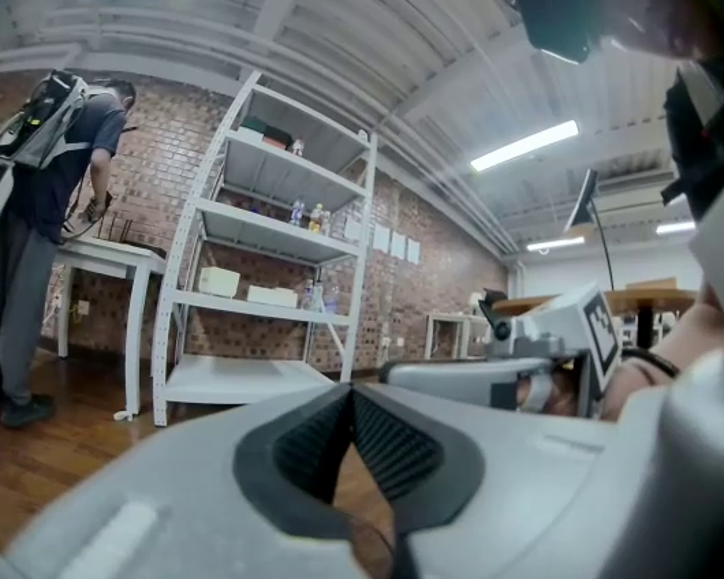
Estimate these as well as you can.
[request] which one is more distant pixel (227, 208) or pixel (467, 275)
[reply] pixel (467, 275)
[request] What distance is pixel (336, 251) from the camera at in m?
[reply] 1.28
[request] From where this photo was taken, how far away is pixel (269, 206) in m?
[reply] 1.44
[request] Tell me the distance from the viewpoint to pixel (309, 134). Give it in m.
[reply] 1.22
